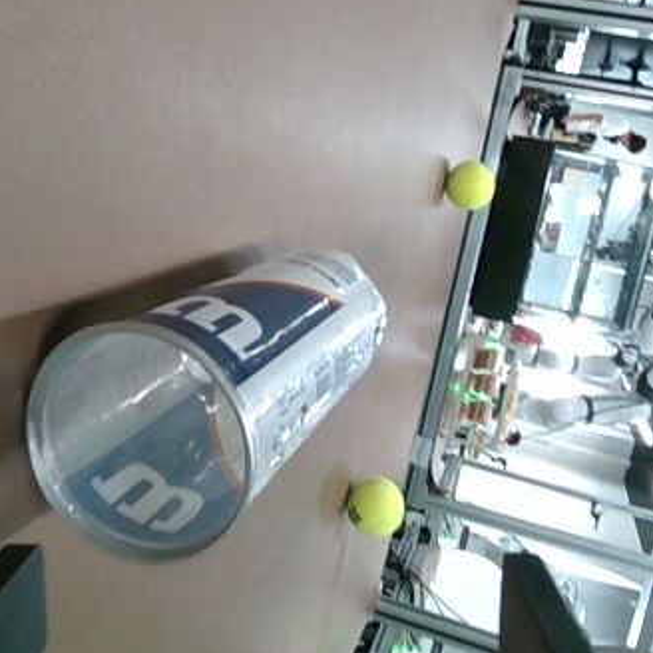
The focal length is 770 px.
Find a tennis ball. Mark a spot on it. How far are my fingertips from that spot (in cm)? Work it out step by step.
Where the fingertips would meet: pixel (274, 594), depth: about 16.4 cm
Tennis ball: pixel (377, 502), depth: about 88.5 cm
Ahead = object depth - fingertip depth = 88.5 - 16.4 = 72.1 cm
Right of the fingertips: about 7.3 cm
Down from the fingertips: about 16.6 cm
Distance = sqrt(ahead^2 + right^2 + down^2) = sqrt(72.1^2 + 7.3^2 + 16.6^2) = 74.3 cm
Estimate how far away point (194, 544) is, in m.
0.25
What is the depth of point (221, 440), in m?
0.27
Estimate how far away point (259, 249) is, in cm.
40.7
